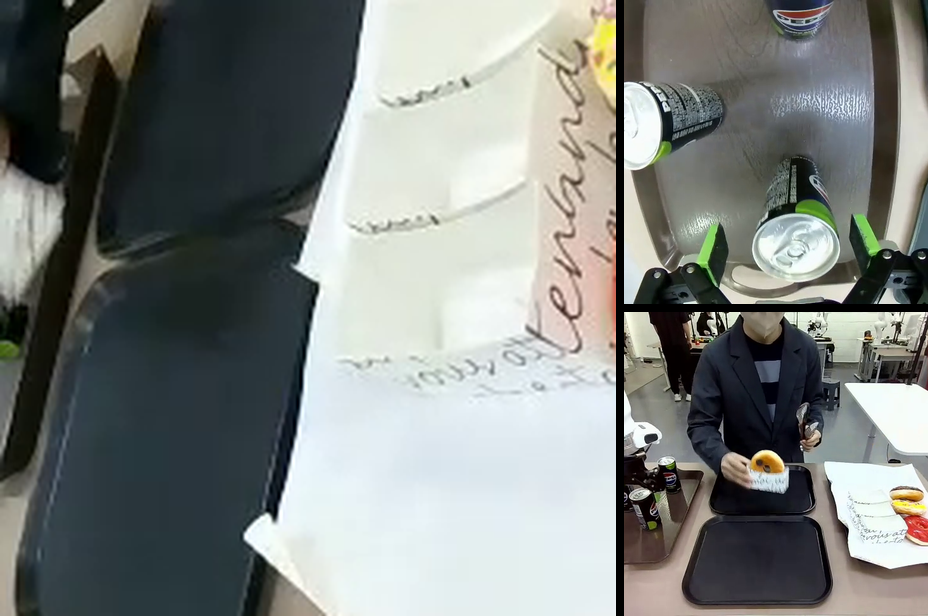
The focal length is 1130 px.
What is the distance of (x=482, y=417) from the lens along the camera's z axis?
41.4 centimetres

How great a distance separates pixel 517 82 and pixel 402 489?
0.524ft

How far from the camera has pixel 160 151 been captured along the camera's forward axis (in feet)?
2.62

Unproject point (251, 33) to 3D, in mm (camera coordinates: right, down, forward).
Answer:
(-34, -180, 727)

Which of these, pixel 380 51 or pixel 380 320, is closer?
pixel 380 320

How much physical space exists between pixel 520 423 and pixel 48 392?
53.7cm

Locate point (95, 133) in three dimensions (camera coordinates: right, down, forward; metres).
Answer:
(-0.175, -0.149, 0.930)

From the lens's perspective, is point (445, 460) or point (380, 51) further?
point (380, 51)

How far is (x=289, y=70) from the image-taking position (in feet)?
2.19

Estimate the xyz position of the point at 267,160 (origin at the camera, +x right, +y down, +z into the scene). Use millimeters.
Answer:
(-23, -86, 655)

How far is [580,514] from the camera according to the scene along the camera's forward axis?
0.36m

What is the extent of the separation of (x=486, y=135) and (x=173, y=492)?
1.056 ft

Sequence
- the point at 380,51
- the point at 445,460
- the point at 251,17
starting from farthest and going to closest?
the point at 251,17 > the point at 380,51 > the point at 445,460

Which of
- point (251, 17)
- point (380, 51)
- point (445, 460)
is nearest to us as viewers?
point (445, 460)

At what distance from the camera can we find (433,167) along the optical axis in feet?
1.37

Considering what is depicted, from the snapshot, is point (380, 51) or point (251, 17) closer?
point (380, 51)

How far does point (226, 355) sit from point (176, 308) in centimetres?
8.3

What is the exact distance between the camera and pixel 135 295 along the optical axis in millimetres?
760

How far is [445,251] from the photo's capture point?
15.70 inches

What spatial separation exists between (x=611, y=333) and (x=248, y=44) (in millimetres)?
442

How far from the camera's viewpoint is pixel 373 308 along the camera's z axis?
0.43m

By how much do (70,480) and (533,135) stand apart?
49.1cm

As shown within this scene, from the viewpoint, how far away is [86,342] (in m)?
0.81
